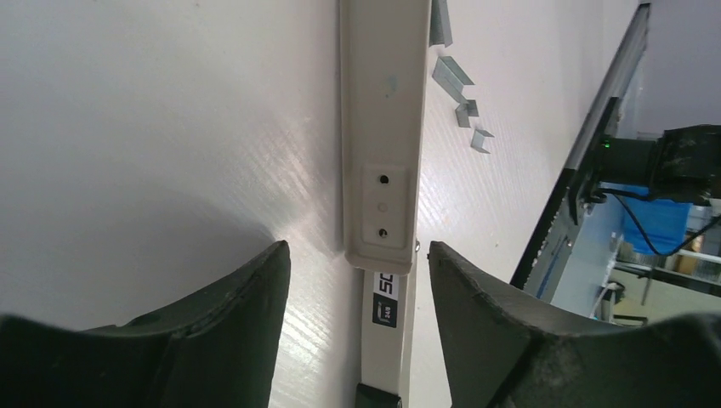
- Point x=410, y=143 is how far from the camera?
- Approx. 5.9 inches.
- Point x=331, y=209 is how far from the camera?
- Approx. 6.7 inches.
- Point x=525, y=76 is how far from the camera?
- Approx. 11.8 inches.
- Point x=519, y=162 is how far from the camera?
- Approx. 12.9 inches.
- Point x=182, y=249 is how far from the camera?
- Approx. 4.8 inches.
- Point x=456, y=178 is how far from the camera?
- Approx. 9.8 inches.
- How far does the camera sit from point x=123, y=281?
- Approx. 4.4 inches.
